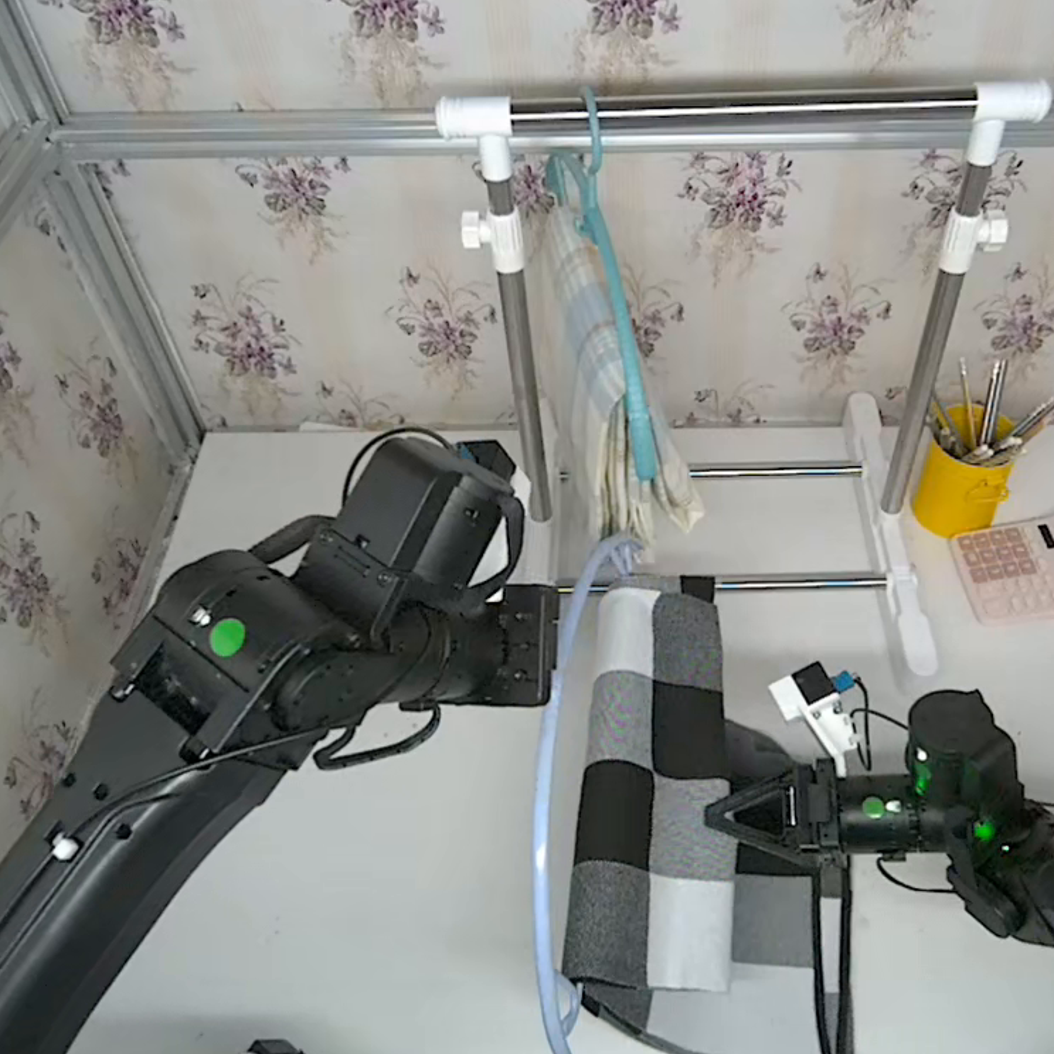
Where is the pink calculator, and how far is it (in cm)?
(1051, 564), 108.0 cm
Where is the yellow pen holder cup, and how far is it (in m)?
(964, 473), 1.055 m
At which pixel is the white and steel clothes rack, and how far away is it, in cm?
(489, 123), 73.9 cm
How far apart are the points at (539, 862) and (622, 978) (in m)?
0.130
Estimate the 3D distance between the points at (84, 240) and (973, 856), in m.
0.984
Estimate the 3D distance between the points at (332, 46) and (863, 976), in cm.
92.4
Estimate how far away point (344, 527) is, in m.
0.458
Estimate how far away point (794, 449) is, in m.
1.206
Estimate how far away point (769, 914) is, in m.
0.862
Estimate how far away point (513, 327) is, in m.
0.885
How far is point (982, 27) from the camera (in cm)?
93.6
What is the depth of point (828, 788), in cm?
72.9
